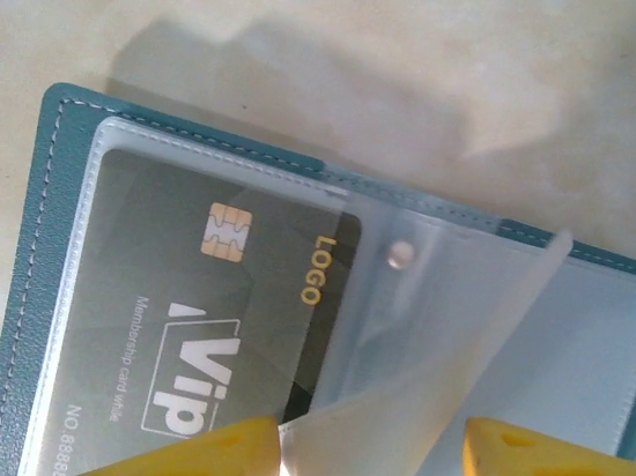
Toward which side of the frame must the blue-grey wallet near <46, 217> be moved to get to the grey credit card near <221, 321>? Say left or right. Right.
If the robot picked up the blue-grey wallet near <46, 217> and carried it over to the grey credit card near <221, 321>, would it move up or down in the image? Down.
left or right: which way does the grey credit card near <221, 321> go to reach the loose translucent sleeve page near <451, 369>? Right.
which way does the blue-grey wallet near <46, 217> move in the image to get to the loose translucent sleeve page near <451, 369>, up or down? Down.
